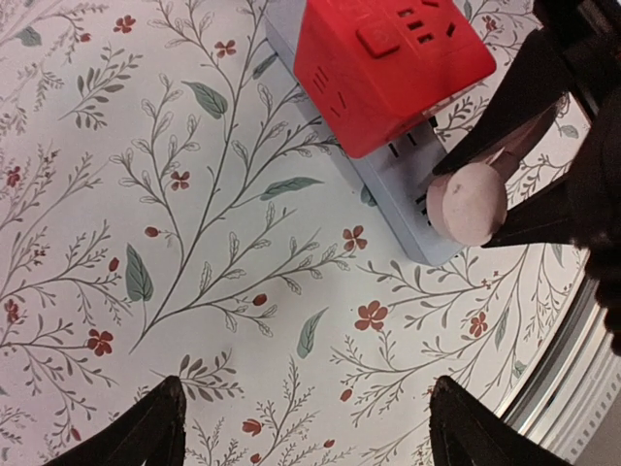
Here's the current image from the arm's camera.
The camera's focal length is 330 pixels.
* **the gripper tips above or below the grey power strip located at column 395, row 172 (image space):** below
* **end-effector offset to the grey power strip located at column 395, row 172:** 4.3 centimeters right, then 4.5 centimeters up, then 9.6 centimeters forward
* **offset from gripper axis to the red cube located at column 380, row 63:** 2.4 centimeters right, then 9.5 centimeters up
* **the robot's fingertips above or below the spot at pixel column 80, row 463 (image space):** above
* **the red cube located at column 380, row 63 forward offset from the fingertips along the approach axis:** 5.2 centimeters
